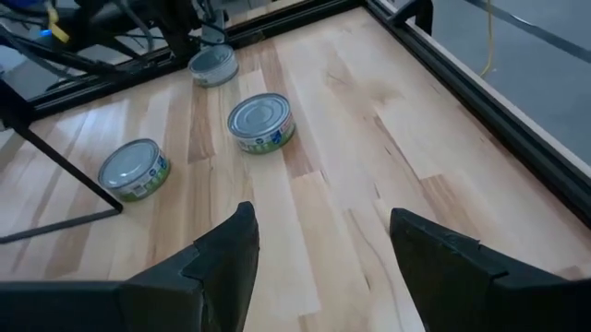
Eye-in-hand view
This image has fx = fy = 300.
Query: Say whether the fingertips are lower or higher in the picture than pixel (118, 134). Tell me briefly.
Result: In the picture, the fingertips appear lower than pixel (118, 134).
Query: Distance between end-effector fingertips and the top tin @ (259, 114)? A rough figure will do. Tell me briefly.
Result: 30 cm in a straight line.
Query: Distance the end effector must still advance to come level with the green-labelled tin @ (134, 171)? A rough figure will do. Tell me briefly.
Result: 26 cm from the fingertips.
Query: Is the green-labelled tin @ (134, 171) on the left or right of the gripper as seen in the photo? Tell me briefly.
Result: My answer: left.
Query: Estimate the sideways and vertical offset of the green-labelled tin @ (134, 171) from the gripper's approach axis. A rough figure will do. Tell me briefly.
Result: It's 22 cm left and 8 cm down.
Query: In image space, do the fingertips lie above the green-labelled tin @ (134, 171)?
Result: No.
